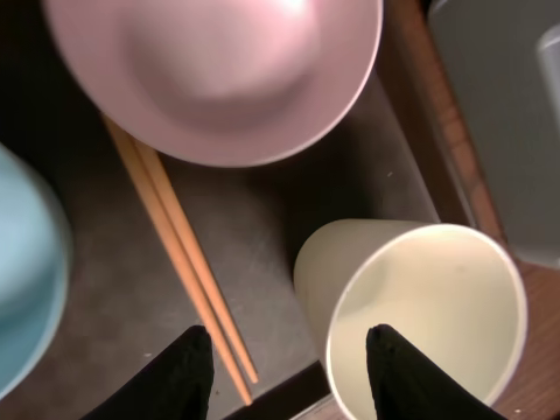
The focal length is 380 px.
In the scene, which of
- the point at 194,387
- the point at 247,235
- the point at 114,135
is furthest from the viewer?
the point at 247,235

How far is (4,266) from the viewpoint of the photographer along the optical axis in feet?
0.559

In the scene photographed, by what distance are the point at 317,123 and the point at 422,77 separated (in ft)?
0.287

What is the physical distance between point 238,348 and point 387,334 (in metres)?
0.131

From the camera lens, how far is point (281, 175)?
0.191 m

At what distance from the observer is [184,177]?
0.182 metres

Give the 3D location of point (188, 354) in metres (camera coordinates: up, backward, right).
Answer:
(-0.031, -0.081, -0.020)

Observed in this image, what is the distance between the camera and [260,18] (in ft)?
0.576

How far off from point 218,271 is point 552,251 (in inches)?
7.07

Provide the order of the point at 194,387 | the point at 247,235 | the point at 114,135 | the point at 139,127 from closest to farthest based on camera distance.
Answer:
the point at 194,387 < the point at 139,127 < the point at 114,135 < the point at 247,235

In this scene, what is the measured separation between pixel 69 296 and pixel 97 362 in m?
0.035

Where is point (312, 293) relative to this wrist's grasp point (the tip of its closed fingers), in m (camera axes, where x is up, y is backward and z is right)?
(0.001, -0.053, 0.012)

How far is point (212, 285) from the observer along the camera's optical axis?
0.621ft

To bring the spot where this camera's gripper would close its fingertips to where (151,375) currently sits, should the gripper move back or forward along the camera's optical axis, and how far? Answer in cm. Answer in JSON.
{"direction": "back", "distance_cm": 2.6}

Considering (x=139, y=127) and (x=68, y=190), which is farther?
(x=68, y=190)

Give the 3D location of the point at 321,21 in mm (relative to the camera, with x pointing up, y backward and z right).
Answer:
(85, -170, 19)

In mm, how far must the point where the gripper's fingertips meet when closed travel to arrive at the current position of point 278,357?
117

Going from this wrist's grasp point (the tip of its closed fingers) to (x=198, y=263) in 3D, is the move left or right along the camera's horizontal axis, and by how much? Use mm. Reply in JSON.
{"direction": "left", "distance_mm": 40}

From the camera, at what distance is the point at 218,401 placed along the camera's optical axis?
0.650 feet

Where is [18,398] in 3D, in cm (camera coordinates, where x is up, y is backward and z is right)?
(-8.9, -17.9, -12.4)

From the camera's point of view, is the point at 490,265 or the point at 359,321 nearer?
the point at 490,265

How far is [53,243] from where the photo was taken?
0.563ft

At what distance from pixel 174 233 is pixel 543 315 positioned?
238mm

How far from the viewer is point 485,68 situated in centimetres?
18.3

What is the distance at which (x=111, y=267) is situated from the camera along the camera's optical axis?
18.0 cm

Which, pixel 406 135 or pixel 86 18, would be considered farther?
pixel 406 135

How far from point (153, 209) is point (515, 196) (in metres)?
0.191
